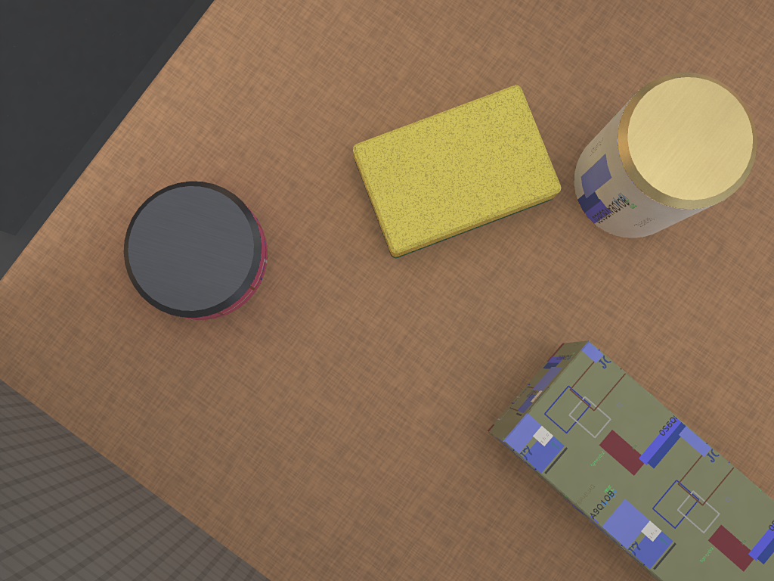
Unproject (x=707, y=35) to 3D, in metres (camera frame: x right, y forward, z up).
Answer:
(0.215, 0.550, 0.171)

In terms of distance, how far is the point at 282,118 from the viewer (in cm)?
54.5

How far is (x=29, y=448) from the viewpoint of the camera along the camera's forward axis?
1.496 ft

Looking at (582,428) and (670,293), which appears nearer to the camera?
(582,428)

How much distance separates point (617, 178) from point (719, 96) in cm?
6.6

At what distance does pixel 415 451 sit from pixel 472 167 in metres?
0.184

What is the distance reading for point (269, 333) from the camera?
0.532 metres

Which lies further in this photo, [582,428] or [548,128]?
[548,128]

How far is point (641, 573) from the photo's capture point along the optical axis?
1.705ft

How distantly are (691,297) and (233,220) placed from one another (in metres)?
0.298

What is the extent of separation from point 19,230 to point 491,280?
0.958 m

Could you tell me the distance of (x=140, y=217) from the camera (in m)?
0.503

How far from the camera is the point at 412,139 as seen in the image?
1.694 feet

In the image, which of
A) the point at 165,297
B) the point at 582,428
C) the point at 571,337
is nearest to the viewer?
the point at 582,428

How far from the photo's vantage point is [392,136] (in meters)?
0.516

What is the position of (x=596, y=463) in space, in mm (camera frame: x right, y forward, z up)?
(117, 456, -96)

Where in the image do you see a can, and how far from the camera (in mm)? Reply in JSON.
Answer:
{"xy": [666, 156], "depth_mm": 431}

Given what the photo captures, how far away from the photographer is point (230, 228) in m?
0.503
